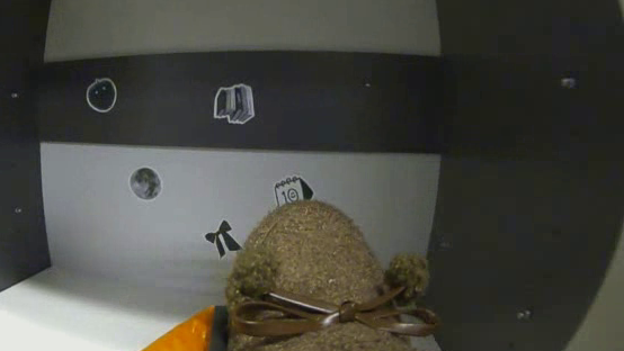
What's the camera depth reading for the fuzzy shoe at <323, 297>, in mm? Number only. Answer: 127
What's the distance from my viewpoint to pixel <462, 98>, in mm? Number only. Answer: 326
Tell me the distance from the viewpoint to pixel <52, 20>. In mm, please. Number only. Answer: 340
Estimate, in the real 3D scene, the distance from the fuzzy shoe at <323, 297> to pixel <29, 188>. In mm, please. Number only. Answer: 423
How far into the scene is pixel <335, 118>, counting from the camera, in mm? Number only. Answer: 374
